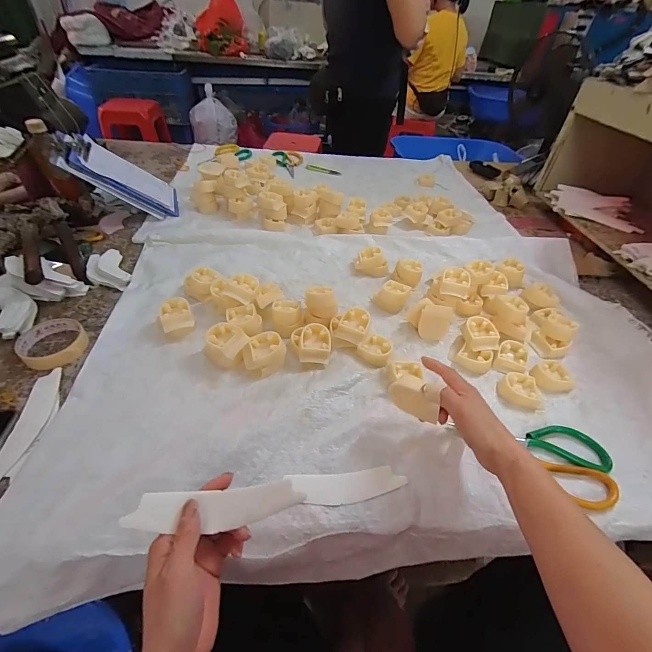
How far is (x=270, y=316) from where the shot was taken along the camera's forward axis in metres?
0.571

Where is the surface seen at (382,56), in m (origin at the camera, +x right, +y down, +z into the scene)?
(0.199, -0.954, 1.209)

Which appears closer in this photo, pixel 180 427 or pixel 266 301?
pixel 180 427

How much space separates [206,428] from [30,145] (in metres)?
0.779

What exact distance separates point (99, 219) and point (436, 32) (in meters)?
2.402

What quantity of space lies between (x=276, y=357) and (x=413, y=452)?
22.6 cm

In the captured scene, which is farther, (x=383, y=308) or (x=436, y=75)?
(x=436, y=75)

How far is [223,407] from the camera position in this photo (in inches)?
17.83

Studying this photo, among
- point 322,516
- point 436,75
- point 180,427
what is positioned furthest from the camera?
point 436,75

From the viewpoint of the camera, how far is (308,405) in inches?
18.22

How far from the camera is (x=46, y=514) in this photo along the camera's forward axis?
33.9 centimetres

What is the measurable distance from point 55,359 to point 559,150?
4.053ft

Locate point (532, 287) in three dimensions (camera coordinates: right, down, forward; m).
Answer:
(0.404, -0.076, 0.667)

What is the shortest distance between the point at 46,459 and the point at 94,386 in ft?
0.342

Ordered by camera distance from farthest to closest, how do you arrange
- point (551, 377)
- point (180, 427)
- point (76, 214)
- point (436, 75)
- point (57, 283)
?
point (436, 75) > point (76, 214) > point (57, 283) > point (551, 377) > point (180, 427)

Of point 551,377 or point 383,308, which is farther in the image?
point 383,308

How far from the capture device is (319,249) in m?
0.761

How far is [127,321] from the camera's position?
22.06 inches

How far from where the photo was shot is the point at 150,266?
66.5 centimetres

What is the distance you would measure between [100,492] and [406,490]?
1.099 feet

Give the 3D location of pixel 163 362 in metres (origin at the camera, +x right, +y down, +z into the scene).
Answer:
(-0.243, 0.055, 0.510)

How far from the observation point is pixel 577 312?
0.642 metres

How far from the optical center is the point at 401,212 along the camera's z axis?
908 millimetres
